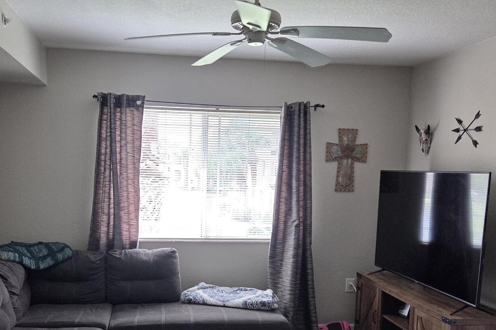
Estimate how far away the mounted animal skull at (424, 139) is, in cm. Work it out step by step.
Edge pixels: (417, 126), (426, 155)
True size ~ 25.6 cm
Apparent size = sqrt((426 - 417)**2 + (155 - 126)**2) = 30 px
Focal length ~ 530 px
Distance from the camera = focal length * true size / apparent size = 530 * 25.6 / 30 = 452.3 cm
